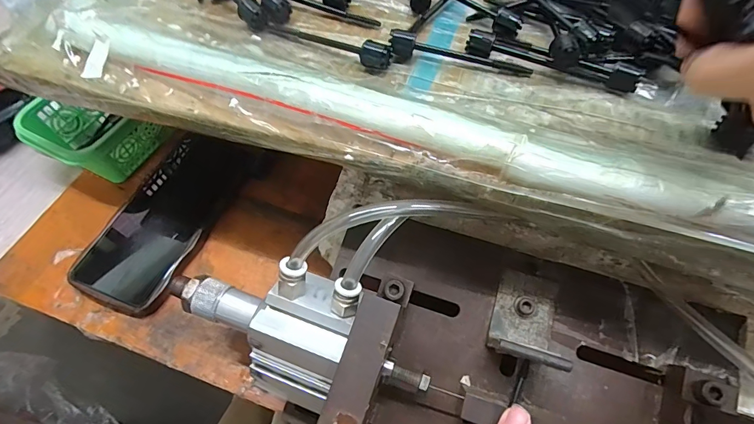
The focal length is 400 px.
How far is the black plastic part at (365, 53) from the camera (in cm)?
25.0
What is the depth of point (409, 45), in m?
0.234
